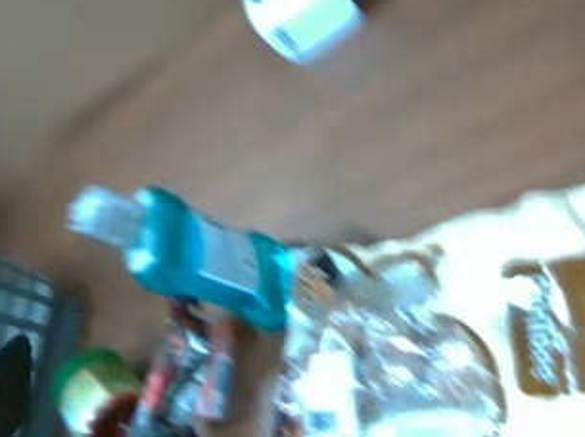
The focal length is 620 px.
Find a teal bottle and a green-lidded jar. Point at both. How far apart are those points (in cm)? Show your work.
Teal bottle: at (210, 263), depth ≈ 41.8 cm
Green-lidded jar: at (94, 380), depth ≈ 51.0 cm
Offset in the image plane ≈ 15.8 cm
Depth offset = 51.0 - 41.8 = 9.2 cm
Total distance = √(offset in the image plane² + depth offset²) = √(15.8² + 9.2²) = 18.3 cm
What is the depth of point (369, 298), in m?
0.391
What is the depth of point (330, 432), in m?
0.364
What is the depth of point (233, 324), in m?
0.506
